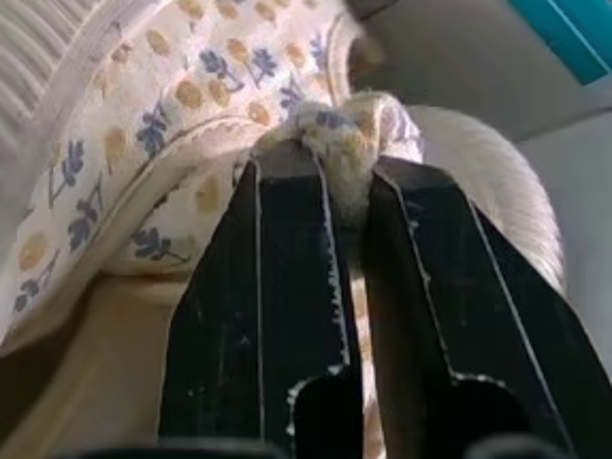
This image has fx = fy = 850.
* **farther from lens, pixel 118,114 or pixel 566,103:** Pixel 566,103
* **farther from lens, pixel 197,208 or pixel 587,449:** Pixel 197,208
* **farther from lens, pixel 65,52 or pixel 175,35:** Pixel 175,35
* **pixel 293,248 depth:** 3.0 in
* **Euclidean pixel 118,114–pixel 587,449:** 3.0 in
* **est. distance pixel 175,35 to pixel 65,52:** 1.3 in
